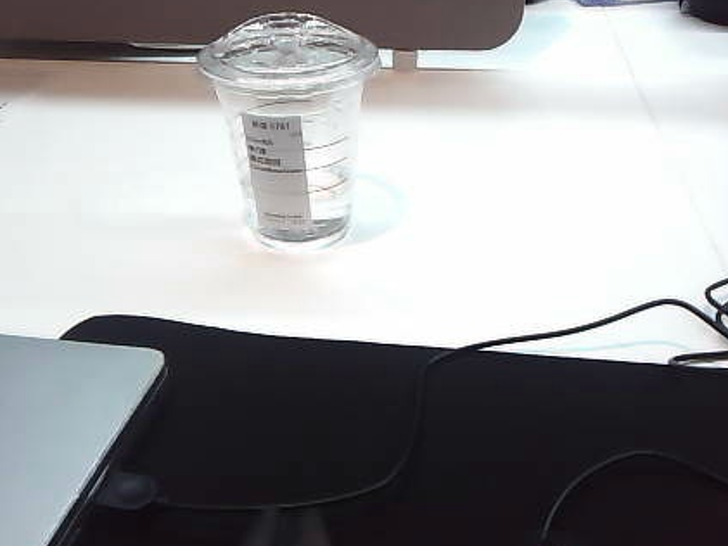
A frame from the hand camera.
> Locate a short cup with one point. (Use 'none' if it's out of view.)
(291,132)
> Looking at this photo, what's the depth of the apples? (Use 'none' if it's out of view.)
none
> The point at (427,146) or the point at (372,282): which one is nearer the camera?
the point at (372,282)
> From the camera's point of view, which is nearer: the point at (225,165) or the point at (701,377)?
the point at (701,377)
